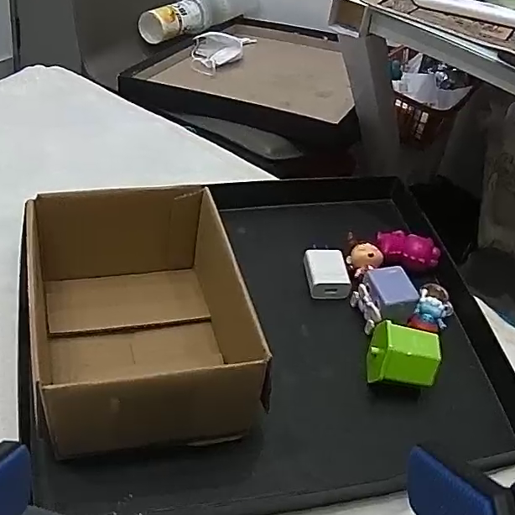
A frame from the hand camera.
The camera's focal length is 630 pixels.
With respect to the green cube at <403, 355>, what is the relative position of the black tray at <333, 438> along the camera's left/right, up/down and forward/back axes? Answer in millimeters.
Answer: 59 left, 65 down, 11 back
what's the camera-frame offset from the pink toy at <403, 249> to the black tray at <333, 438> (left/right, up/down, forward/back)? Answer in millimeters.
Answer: 93 left, 160 down, 125 back
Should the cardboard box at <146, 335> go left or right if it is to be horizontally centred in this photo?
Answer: right
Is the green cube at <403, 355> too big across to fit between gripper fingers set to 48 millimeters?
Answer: Yes
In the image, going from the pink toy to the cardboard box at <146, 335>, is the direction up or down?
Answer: down
